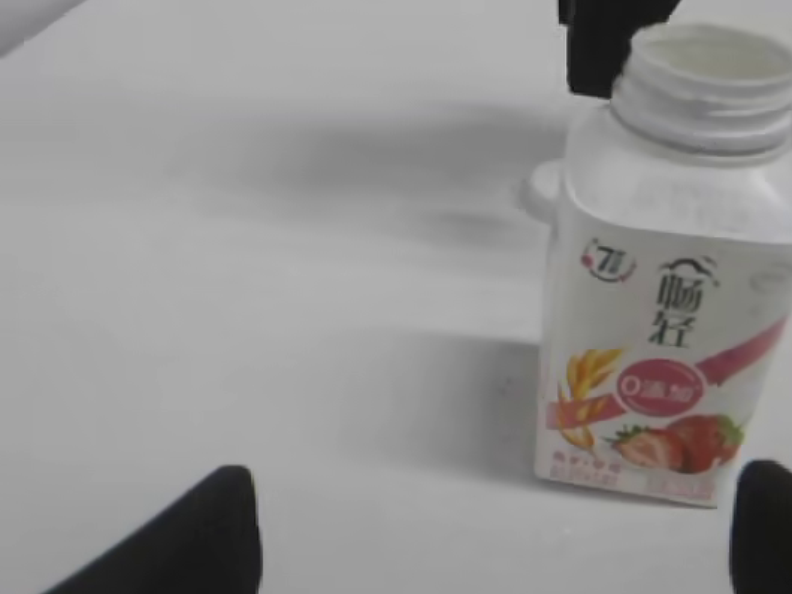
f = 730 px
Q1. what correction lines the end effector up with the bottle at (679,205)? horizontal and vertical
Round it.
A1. right 0.05 m and up 0.03 m

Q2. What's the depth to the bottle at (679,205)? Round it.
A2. 0.18 m

